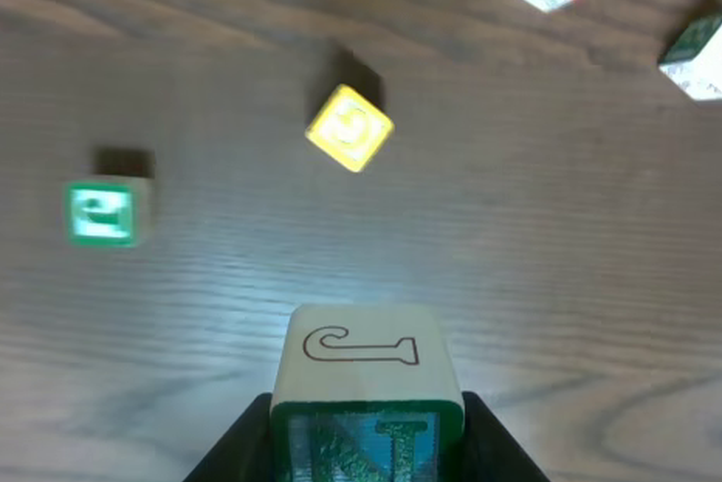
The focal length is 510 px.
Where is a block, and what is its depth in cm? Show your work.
Position in the image: (369, 399)
Edge pixels: (271, 414), (462, 414)
Span in the image = 462 − 271 = 191 px
Actual span ≈ 2.9 cm
Depth = focal length × actual span / span in the image = 510 × 2.9 / 191 = 7.7 cm
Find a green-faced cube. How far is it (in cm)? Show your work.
Position in the image: (107, 203)
Edge pixels: (107, 179), (107, 247)
Span in the image = 247 − 179 = 68 px
Actual span ≈ 3.3 cm
Depth = focal length × actual span / span in the image = 510 × 3.3 / 68 = 24.8 cm
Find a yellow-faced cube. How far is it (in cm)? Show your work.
Position in the image: (350, 127)
Edge pixels: (323, 109), (376, 149)
Span in the image = √((376 − 323)² + (149 − 109)²) = 66 px
Actual span ≈ 3.1 cm
Depth = focal length × actual span / span in the image = 510 × 3.1 / 66 = 24.0 cm
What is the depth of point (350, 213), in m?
0.278
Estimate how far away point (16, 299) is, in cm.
27.5
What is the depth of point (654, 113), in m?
0.277
